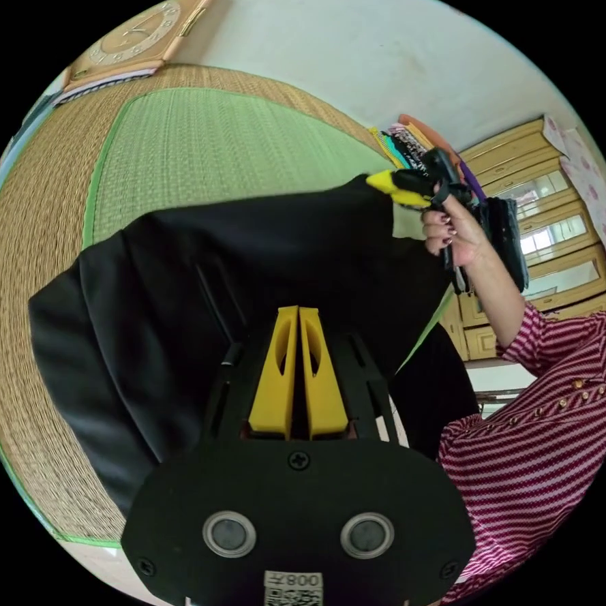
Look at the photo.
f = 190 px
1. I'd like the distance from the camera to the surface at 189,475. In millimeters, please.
Roughly 35 mm.
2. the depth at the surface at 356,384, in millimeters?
Roughly 74 mm.
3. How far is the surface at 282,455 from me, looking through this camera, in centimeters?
Roughly 4.4 cm.
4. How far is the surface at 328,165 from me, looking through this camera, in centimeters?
Roughly 36.4 cm.
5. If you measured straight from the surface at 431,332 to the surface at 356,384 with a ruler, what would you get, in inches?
Roughly 18.3 in.
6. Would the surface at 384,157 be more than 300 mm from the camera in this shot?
Yes.
